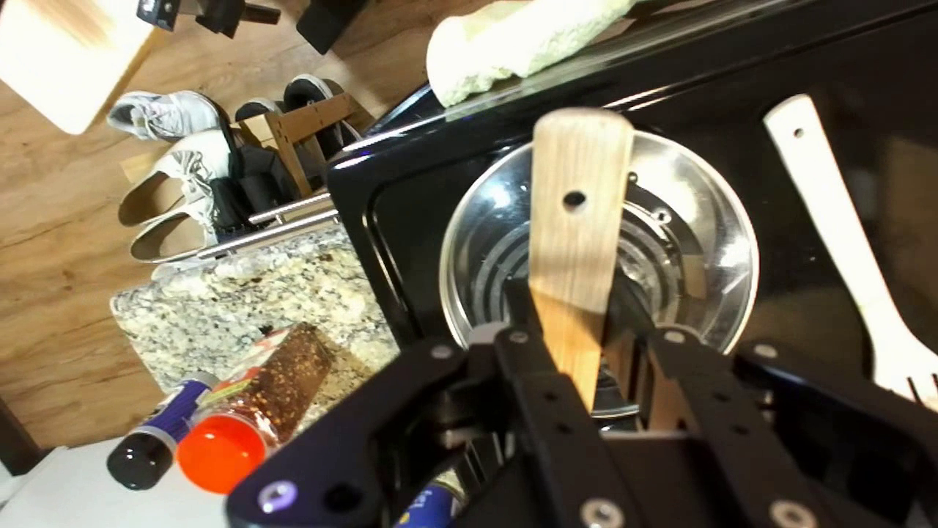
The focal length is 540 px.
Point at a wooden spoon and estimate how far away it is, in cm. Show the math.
Position in the image: (584, 136)
Endpoints: (529, 250), (615, 262)
Size in pixels = sqrt((615 - 529)^2 + (262 - 250)^2) = 87 px
True size: about 2.5 cm
Distance from the camera = focal length * true size / size in pixels = 540 * 2.5 / 87 = 15.5 cm
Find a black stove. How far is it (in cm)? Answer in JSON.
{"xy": [695, 72], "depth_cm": 33.1}
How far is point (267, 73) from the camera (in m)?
1.255
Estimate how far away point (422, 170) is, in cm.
37.1
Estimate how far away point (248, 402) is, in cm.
39.8
